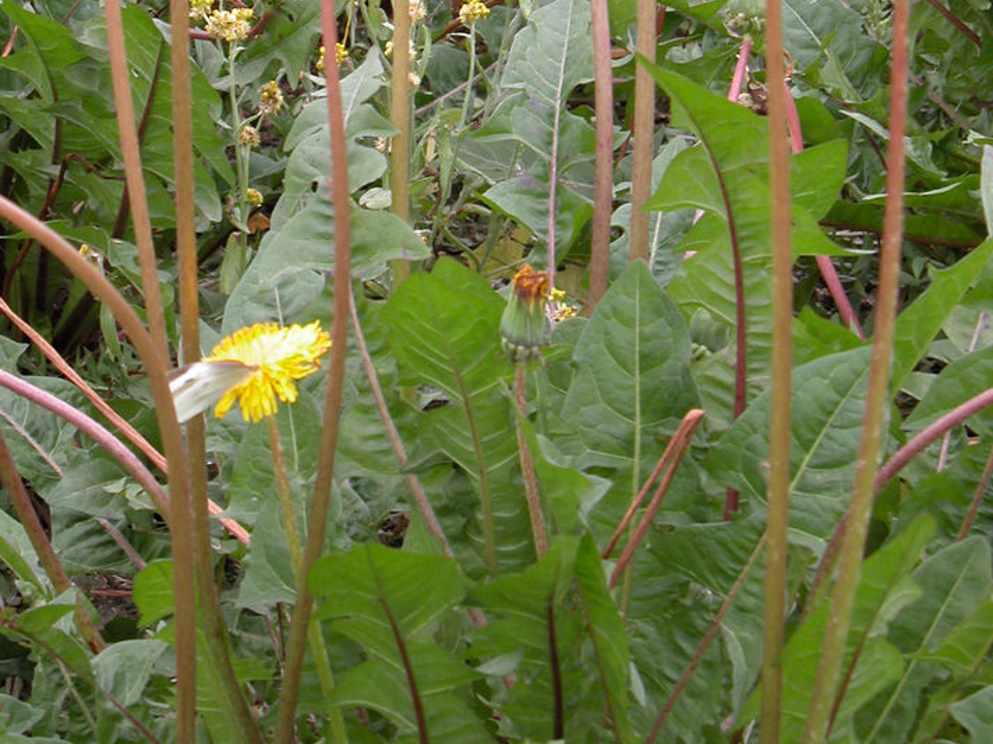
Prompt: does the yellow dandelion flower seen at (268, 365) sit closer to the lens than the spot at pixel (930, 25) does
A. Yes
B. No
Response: A

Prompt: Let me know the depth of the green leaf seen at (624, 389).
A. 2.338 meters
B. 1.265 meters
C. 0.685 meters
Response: C

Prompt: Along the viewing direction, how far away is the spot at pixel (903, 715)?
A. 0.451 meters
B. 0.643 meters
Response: B

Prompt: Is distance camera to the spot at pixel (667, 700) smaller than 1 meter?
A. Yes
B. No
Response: A

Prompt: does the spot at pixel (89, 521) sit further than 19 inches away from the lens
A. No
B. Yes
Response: B

